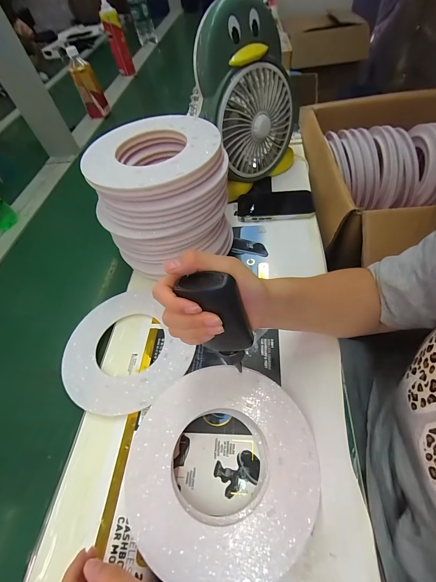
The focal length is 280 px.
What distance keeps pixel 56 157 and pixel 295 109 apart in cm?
119.9

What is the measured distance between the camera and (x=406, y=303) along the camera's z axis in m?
0.32

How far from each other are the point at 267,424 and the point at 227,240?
319mm

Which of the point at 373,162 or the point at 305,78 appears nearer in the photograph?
the point at 373,162

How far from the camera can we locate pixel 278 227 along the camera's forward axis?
1.741 feet

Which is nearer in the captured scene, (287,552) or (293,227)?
(287,552)

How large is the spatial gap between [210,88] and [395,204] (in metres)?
0.54

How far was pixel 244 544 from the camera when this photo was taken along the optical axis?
245mm

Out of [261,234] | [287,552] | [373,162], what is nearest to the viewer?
[287,552]

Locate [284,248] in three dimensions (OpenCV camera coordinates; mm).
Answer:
(123, -76, 494)

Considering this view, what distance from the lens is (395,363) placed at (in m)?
0.46

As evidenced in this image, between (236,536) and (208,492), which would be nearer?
(236,536)

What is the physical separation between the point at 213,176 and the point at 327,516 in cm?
41.5

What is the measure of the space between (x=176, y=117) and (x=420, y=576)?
686 millimetres

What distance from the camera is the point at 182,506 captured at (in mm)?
269

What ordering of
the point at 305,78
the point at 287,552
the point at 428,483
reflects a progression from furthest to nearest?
the point at 305,78 → the point at 428,483 → the point at 287,552

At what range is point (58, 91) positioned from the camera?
1.33 metres

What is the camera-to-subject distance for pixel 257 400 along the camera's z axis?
12.37 inches

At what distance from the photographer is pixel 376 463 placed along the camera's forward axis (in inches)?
15.84

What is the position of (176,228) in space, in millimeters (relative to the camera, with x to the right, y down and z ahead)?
(-57, -89, 402)

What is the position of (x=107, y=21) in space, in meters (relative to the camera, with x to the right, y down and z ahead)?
(-0.436, -1.083, 1.150)

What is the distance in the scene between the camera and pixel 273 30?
49.1cm

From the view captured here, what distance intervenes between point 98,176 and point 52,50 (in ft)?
6.14
